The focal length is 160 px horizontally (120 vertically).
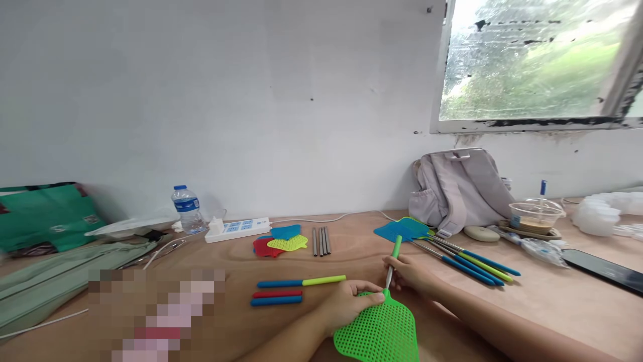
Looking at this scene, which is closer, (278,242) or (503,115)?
(278,242)

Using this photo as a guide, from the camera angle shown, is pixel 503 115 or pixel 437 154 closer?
pixel 437 154

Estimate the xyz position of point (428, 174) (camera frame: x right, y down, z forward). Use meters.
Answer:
(0.378, -0.041, 0.591)

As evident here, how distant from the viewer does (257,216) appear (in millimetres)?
671

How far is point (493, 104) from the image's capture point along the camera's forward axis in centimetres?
70.8

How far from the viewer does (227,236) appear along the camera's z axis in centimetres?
53.2

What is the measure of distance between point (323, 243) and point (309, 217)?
19.9 cm

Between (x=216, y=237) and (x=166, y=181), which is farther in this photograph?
(x=166, y=181)

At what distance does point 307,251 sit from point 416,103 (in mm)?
796

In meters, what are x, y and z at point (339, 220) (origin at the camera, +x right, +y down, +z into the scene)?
(0.051, 0.198, 0.630)

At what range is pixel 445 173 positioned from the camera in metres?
0.58

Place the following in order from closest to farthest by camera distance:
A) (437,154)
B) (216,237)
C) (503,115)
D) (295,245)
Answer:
(295,245)
(216,237)
(437,154)
(503,115)

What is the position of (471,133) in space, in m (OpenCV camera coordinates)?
(0.626, -0.276, 0.688)

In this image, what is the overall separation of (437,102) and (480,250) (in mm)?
708

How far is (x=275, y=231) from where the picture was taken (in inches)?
22.56

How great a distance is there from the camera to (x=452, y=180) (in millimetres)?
570

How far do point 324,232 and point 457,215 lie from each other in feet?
1.39

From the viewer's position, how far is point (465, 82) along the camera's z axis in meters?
5.56

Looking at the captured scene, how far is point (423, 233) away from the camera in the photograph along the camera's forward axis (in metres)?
0.50

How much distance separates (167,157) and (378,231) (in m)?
0.87

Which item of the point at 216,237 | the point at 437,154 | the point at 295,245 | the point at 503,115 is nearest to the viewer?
the point at 295,245

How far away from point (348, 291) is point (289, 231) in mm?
342

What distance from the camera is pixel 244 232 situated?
548 millimetres
